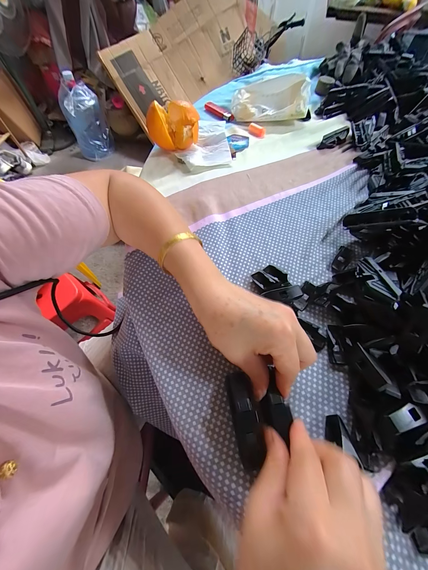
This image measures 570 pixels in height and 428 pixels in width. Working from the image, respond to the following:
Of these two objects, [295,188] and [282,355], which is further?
[295,188]

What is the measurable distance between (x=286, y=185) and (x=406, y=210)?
0.165 m

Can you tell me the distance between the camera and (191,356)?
0.719 ft

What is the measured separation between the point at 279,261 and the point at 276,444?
19.6 cm

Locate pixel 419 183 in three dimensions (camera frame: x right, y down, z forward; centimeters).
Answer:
(30.9, -15.3, 31.8)

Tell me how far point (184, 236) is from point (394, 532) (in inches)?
11.53

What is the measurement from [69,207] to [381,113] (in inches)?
23.18

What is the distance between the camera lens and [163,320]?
0.782 feet

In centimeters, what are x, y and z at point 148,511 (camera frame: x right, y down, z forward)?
(-10.5, 36.4, 33.9)

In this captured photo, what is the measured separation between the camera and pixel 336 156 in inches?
15.43

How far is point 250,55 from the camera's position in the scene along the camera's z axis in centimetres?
167.0

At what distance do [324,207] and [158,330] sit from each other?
300mm

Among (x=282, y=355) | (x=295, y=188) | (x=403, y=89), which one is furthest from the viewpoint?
(x=403, y=89)

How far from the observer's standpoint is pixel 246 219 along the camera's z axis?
31.2cm

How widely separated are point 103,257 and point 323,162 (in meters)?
1.272

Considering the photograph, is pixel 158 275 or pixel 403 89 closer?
pixel 158 275

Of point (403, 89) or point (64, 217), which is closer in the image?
point (64, 217)

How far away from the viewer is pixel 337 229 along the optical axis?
298 mm

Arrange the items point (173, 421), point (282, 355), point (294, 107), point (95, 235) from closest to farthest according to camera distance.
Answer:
point (282, 355) < point (173, 421) < point (95, 235) < point (294, 107)

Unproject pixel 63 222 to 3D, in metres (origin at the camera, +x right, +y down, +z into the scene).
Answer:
(-0.142, -0.060, 0.200)

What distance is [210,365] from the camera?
21.5cm

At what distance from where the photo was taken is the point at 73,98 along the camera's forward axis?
1.581 m

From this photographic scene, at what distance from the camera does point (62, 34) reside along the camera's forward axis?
5.574 feet
